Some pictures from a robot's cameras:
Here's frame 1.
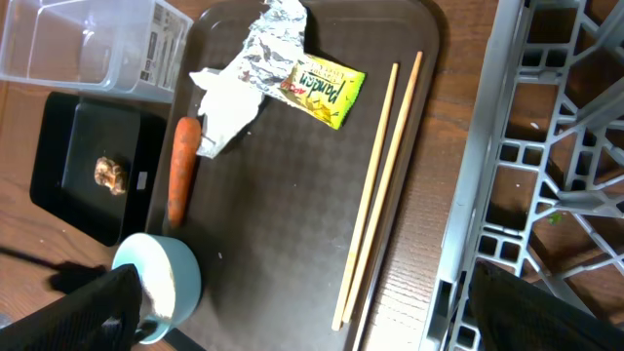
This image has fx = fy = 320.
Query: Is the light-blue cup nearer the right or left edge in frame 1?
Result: left
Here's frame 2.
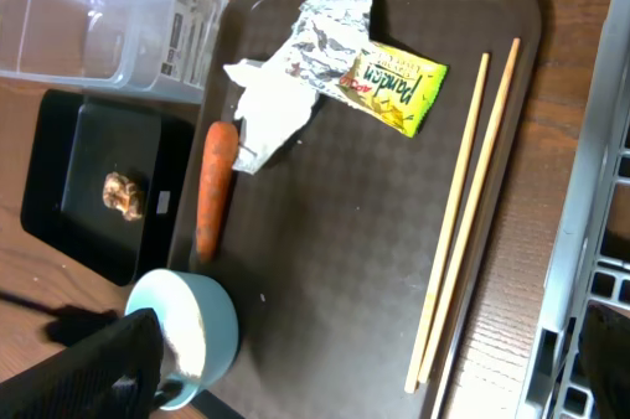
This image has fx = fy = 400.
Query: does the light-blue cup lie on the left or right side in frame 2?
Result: left
